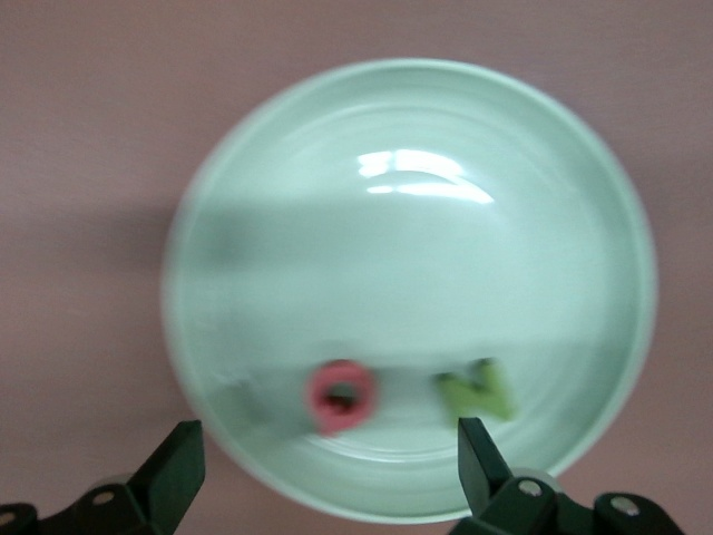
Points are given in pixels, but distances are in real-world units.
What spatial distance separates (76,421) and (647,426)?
28.7cm

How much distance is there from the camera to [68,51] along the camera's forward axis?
184 millimetres

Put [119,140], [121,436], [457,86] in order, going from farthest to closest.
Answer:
[121,436] → [119,140] → [457,86]

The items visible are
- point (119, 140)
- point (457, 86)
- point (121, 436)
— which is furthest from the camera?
point (121, 436)

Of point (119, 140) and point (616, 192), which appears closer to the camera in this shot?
point (616, 192)

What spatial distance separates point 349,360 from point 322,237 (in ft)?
0.195

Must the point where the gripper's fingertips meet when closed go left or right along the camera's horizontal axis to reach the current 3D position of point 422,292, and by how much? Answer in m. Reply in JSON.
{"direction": "right", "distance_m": 0.040}

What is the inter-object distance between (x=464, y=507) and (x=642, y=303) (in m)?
0.119

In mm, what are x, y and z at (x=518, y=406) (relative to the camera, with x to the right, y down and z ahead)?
(75, 65, 203)

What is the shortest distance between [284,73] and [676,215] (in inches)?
7.27

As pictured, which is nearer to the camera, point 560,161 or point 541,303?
point 560,161

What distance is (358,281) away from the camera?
7.77 inches

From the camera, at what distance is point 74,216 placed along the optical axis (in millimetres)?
197

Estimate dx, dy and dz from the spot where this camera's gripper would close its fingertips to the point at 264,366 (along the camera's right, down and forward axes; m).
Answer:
(-0.034, -0.014, 0.040)

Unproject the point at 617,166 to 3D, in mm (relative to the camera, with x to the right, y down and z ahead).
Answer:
(114, -45, 188)

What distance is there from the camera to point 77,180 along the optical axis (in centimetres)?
19.4

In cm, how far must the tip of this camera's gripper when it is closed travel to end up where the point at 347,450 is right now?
5.4

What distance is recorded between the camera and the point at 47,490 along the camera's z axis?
0.738 ft

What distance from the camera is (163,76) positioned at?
0.185 meters

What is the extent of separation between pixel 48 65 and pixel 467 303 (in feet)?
0.695

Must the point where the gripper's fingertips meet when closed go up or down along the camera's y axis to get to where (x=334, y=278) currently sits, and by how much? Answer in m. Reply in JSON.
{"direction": "up", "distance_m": 0.056}

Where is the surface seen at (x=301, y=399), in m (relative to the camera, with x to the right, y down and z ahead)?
(-0.028, 0.063, 0.208)

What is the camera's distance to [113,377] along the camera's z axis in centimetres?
21.2

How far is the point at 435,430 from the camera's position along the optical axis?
0.210 m

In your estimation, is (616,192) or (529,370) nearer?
(616,192)

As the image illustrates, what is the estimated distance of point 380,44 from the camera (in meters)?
0.181

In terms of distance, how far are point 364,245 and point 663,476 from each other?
19.1 cm
